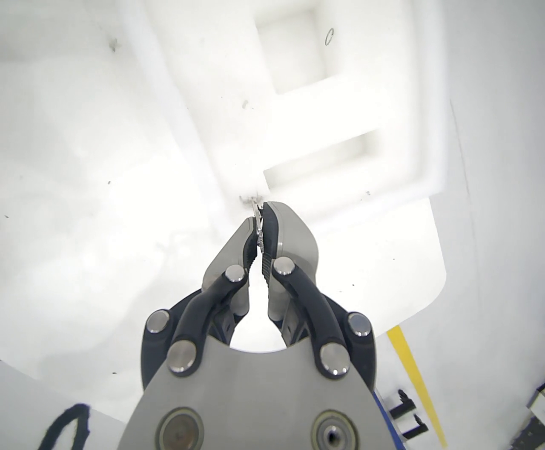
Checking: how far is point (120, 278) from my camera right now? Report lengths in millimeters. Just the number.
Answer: 215
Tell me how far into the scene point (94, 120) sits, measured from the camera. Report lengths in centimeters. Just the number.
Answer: 15.5
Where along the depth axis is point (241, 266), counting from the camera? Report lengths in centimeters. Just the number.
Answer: 9.1
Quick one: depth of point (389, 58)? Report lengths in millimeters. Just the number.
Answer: 134
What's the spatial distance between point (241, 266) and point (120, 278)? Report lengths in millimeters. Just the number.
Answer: 194
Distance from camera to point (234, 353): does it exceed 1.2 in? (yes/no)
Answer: yes
